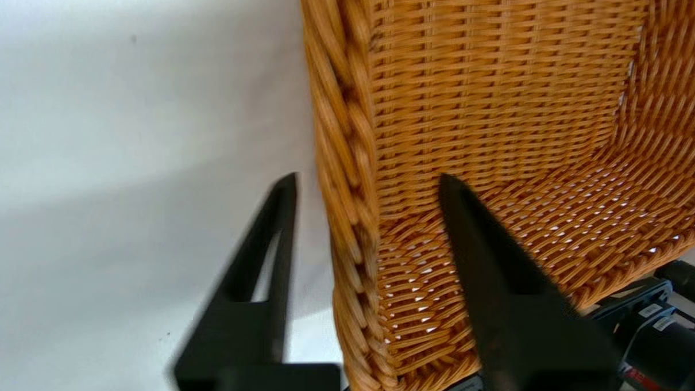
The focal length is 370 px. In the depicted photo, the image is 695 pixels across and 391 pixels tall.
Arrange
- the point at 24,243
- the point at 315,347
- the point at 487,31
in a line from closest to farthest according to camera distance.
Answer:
the point at 24,243, the point at 487,31, the point at 315,347

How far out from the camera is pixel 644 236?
214 millimetres

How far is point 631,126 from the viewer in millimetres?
257

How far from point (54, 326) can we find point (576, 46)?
1.007 feet

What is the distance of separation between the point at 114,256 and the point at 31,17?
3.69 inches

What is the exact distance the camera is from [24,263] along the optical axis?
0.480 ft

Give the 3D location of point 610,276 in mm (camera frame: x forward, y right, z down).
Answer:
(196, 141, 43)

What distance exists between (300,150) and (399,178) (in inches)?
2.27

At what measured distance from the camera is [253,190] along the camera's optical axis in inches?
7.00

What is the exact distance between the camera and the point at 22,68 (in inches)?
4.88

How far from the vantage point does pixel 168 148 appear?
15.4 centimetres

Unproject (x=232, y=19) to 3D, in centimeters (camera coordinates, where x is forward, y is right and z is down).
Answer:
(14.6, -4.5, -6.9)

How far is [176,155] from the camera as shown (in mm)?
156

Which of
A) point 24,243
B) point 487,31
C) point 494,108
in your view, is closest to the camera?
point 24,243

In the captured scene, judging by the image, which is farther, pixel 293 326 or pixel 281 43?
pixel 293 326

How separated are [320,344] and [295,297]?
0.05 metres

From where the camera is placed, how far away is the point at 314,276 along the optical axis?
0.21 metres

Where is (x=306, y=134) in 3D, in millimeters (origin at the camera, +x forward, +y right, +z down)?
(179, -20, -29)

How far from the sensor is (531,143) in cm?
23.5

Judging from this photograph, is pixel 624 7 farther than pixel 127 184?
Yes
